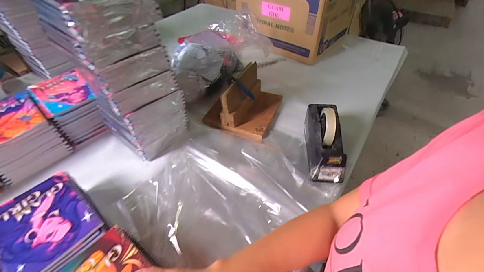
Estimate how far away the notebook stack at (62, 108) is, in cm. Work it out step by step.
Endpoints: (50, 78), (92, 137)
Actual span ~ 22.2 cm
Span in pixels = sqrt((92 - 50)**2 + (137 - 78)**2) = 72 px
Focal length ~ 230 px
Depth = focal length * actual span / span in pixels = 230 * 22.2 / 72 = 70.9 cm
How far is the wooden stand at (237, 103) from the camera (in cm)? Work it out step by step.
Endpoints: (256, 62), (206, 124)
Actual span ~ 25.0 cm
Span in pixels = sqrt((256 - 206)**2 + (124 - 62)**2) = 80 px
Depth = focal length * actual span / span in pixels = 230 * 25.0 / 80 = 71.9 cm
